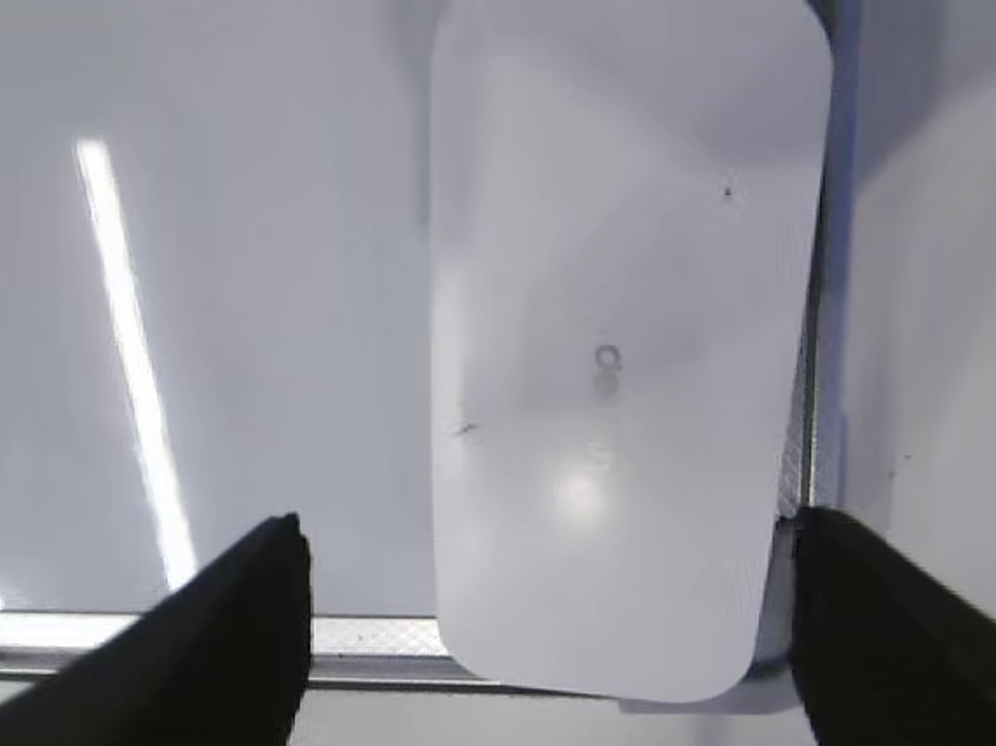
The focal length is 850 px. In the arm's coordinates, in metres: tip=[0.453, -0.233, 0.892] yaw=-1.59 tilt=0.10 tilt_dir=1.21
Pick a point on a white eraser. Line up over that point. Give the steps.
White eraser: pixel (621, 332)
Spot straight below the gripper: (560, 467)
Gap right in the picture ~ 0.010 m
Gap up in the picture ~ 0.025 m
Picture right, in the arm's axes = (cos(yaw), sin(yaw)) = (cos(-1.59), sin(-1.59)) = (-0.019, -1.000)
Picture up, in the arm's axes = (-sin(yaw), cos(yaw)) = (1.000, -0.019)
Move = gap right * picture right + gap up * picture up = 0.010 * (-0.019, -1.000) + 0.025 * (1.000, -0.019) = (0.025, -0.010) m
New position = tip + move = (0.453, -0.233) + (0.025, -0.010) = (0.478, -0.243) m
Distance to move = sqrt(0.025**2 + (-0.010)**2) = 0.027 m
Lined up to begin with (within 0.02 m)? 0.027 >= 0.02, so no
